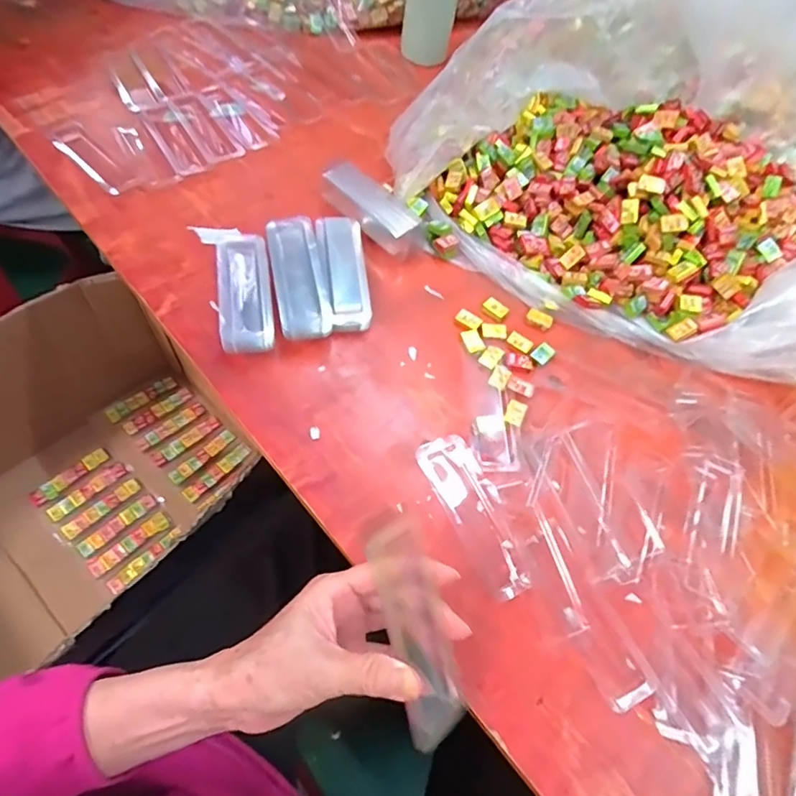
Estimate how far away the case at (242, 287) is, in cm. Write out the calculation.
Endpoints: (242, 235), (249, 353)
Real size ~ 11.5 cm
Apparent size = sqrt((249 - 242)**2 + (353 - 235)**2) = 118 px
Focal length ~ 520 px
Depth = focal length * real size / apparent size = 520 * 11.5 / 118 = 50.7 cm
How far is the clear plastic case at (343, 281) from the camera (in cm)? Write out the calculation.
Endpoints: (336, 217), (352, 331)
Real size ~ 11.9 cm
Apparent size = sqrt((352 - 336)**2 + (331 - 217)**2) = 115 px
Depth = focal length * real size / apparent size = 520 * 11.9 / 115 = 53.8 cm
